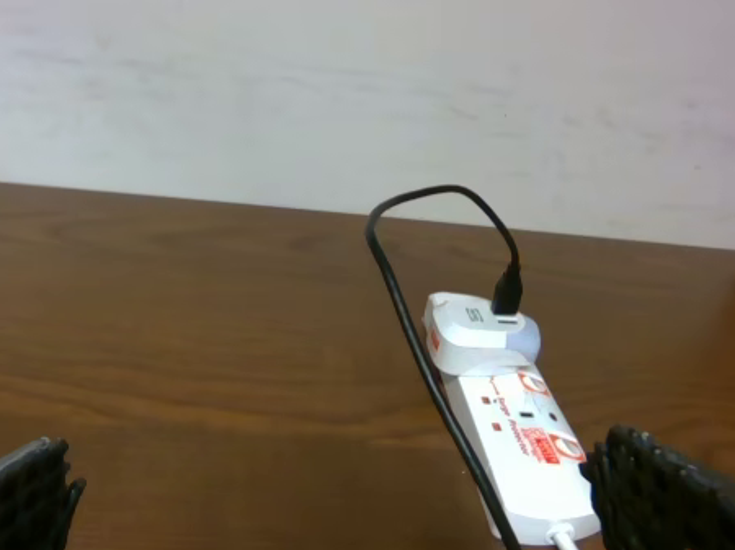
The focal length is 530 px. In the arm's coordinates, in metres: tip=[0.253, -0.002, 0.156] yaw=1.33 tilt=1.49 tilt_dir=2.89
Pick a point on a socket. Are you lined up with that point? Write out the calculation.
Socket: at (528, 426)
Going straight down, the gripper lands: below the image
Error right in the image ≈ 0.138 m
Error up in the image ≈ 0.172 m
Image right, in the arm's axes = (cos(yaw), sin(yaw)) = (cos(1.33), sin(1.33)) = (0.238, 0.971)
Image up, in the arm's axes = (-sin(yaw), cos(yaw)) = (-0.971, 0.238)
Move = error right * image right + error up * image up = 0.138 * (0.238, 0.971) + 0.172 * (-0.971, 0.238) = (-0.134, 0.175) m
New position = tip + move = (0.253, -0.002) + (-0.134, 0.175) = (0.119, 0.173) m
Distance to move = sqrt((-0.134)^2 + 0.175^2) = 0.220 m
Lined up (within 0.02 m)? 0.220 >= 0.02, so no
